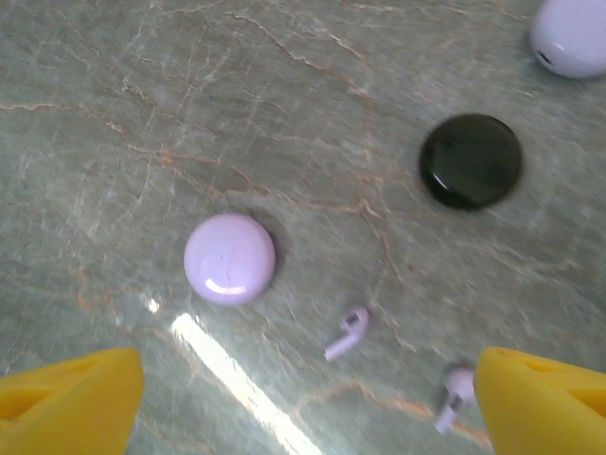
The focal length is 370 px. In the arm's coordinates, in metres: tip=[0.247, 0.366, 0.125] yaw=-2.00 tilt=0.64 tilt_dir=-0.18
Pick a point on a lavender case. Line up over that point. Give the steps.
Lavender case: pixel (229, 259)
Where the gripper would land: (341, 324)
Offset right in the picture ≈ -0.057 m
Offset up in the picture ≈ 0.032 m
Picture right, in the arm's axes = (cos(yaw), sin(yaw)) = (cos(-2.00), sin(-2.00)) = (-0.416, -0.909)
Picture up, in the arm's axes = (-sin(yaw), cos(yaw)) = (0.909, -0.416)
Move = offset right × picture right + offset up × picture up = -0.057 × (-0.416, -0.909) + 0.032 × (0.909, -0.416) = (0.053, 0.039) m
Target = tip + move = (0.247, 0.366) + (0.053, 0.039) = (0.300, 0.405) m
Length of the move = √(0.053² + 0.039²) = 0.066 m
Lined up to begin with (within 0.02 m)? 0.066 ≥ 0.02, so no
